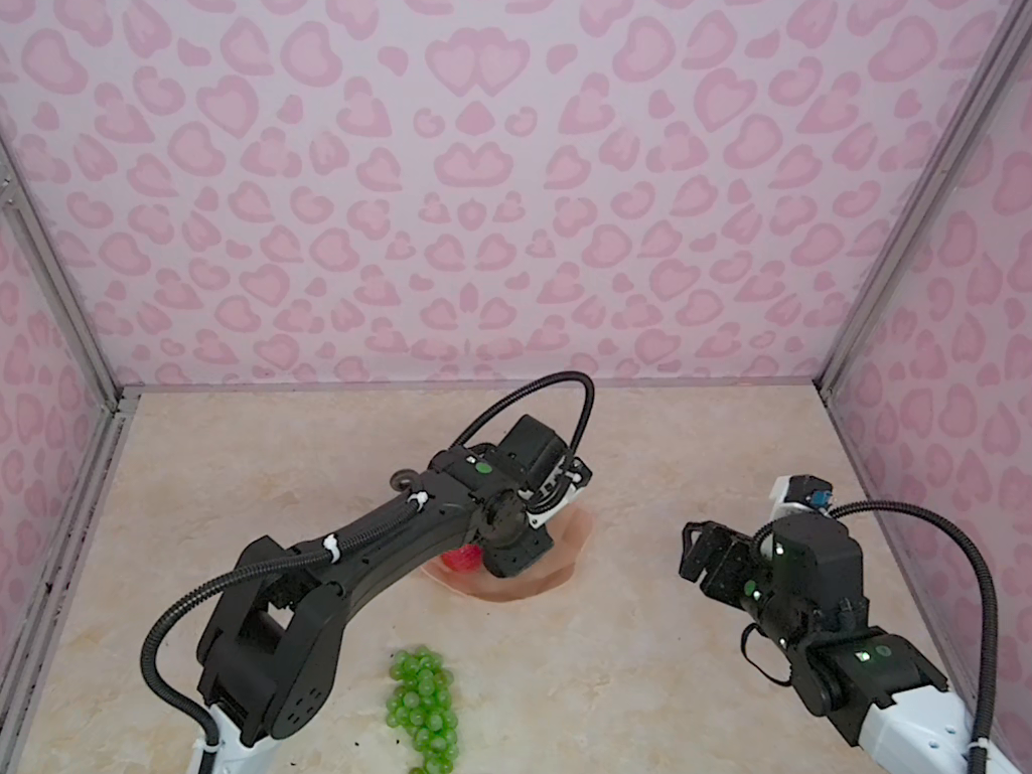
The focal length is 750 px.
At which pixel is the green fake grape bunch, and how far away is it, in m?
(422, 705), 0.850 m
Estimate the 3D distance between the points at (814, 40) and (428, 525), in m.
0.738
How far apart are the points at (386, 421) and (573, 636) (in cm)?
44.6
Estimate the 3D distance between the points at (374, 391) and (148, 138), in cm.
48.9
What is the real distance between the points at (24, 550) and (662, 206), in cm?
99.9
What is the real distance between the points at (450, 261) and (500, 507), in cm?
52.5
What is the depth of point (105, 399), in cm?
125.6
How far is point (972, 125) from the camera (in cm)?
90.5
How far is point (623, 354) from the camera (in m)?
1.231
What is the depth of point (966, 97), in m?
0.906
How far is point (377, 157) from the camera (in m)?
0.977
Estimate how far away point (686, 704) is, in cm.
89.9
